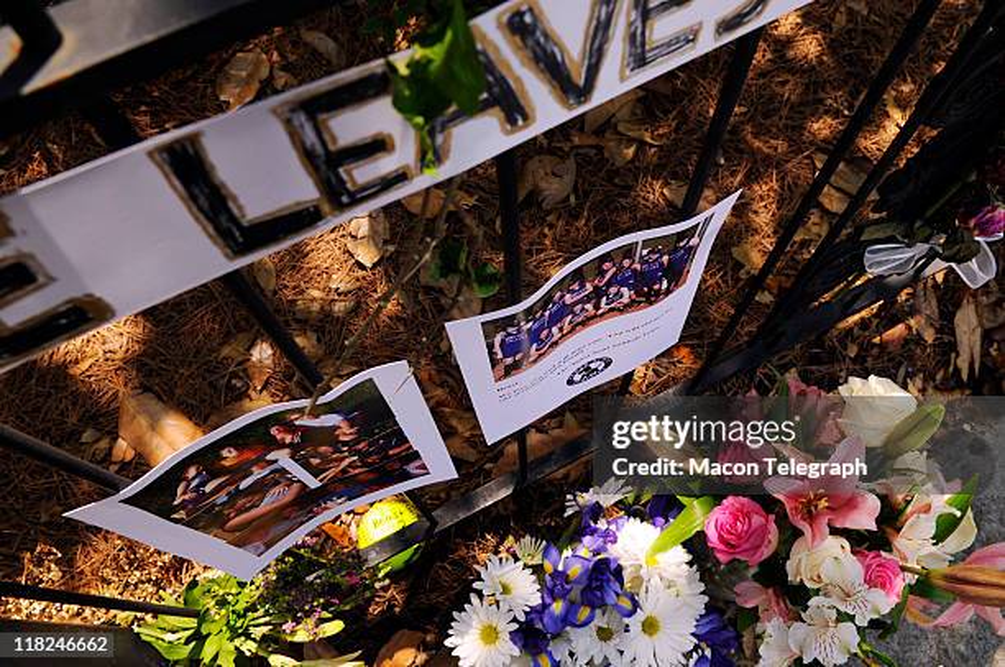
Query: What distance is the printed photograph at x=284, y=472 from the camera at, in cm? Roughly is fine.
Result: 86 centimeters
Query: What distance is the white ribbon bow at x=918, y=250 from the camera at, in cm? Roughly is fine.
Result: 102 centimeters
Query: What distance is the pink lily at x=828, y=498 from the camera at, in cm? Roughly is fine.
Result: 90 centimeters
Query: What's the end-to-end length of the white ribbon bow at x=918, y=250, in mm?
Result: 113 millimeters
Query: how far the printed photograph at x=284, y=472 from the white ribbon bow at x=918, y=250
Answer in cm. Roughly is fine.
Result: 57 centimeters
